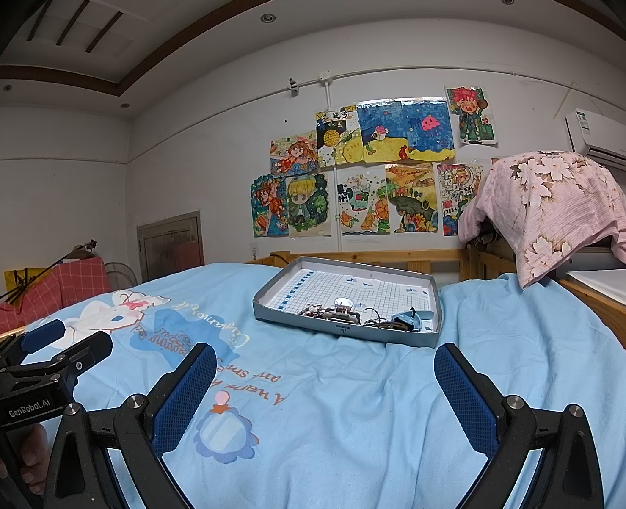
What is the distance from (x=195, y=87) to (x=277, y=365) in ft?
7.33

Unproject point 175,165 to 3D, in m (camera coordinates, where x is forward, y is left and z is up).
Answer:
(1.788, 1.098, 0.724)

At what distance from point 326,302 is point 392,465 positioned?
380 millimetres

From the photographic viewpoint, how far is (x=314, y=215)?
4.664 ft

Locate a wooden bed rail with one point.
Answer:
(363, 257)

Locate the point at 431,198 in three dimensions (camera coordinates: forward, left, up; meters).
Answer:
(1.189, -0.591, 0.286)

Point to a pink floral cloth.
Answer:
(558, 206)

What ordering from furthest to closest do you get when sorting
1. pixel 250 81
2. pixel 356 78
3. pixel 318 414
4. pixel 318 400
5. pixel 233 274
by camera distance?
pixel 250 81
pixel 356 78
pixel 233 274
pixel 318 400
pixel 318 414

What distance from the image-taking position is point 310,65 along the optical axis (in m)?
1.32

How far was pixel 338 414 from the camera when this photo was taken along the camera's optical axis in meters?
0.22

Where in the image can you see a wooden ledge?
[609, 308]

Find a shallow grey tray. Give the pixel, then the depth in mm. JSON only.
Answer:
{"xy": [279, 314], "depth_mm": 457}

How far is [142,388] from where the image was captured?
238mm

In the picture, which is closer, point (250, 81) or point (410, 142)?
point (410, 142)

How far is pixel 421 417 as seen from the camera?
0.691 feet

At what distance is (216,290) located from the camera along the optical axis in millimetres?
540

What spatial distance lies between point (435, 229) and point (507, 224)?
26.95 inches

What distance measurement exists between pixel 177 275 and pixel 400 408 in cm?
65.9

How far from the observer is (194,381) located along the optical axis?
0.08m

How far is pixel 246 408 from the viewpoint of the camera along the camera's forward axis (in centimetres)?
22.9

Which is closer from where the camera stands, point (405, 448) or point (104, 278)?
point (405, 448)
